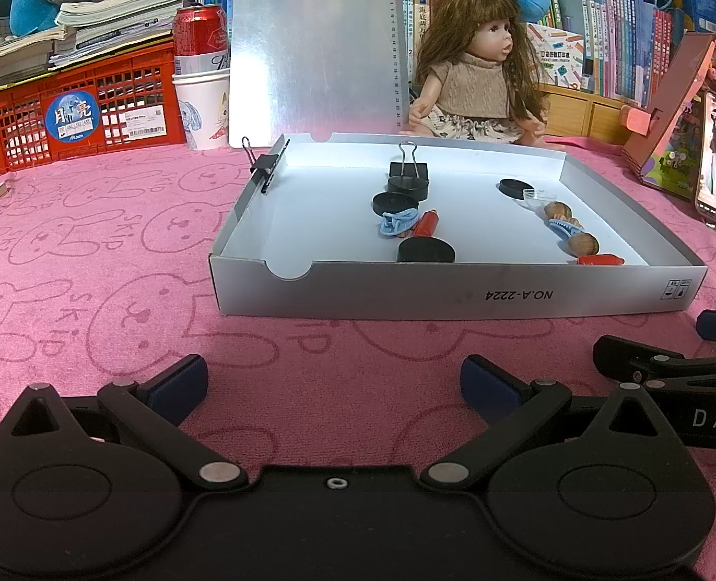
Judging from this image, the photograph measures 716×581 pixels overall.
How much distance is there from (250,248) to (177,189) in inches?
6.30

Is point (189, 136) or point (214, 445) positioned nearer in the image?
point (214, 445)

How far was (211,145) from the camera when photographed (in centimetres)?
42.9

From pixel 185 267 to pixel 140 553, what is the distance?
7.92 inches

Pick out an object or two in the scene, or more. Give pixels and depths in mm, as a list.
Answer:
- blue hair clip (398, 222): 245 mm
- binder clip (410, 179): 307 mm
- pink cloth (78, 260): 221 mm

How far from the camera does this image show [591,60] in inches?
18.78

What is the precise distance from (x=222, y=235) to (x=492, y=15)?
1.345 ft

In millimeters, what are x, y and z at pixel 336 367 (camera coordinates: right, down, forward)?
(-9, 33, 165)

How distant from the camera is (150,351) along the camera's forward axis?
0.163m

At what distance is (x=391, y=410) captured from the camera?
0.148 metres

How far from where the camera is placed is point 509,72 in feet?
1.371

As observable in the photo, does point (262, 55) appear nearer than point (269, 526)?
No

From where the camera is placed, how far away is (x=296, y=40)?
401mm

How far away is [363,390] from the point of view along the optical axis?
15.6cm

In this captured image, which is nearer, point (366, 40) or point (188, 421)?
point (188, 421)

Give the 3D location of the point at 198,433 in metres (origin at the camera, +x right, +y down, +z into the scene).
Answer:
(-0.060, 0.055, 0.133)

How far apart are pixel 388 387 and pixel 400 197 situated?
171mm

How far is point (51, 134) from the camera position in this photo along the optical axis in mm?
416
